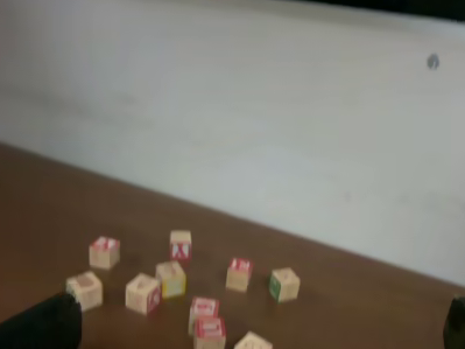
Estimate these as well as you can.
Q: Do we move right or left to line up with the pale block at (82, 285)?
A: left
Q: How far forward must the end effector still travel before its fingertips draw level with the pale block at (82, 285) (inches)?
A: 10.7
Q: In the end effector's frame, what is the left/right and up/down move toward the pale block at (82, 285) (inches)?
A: left: 8.3, down: 9.0
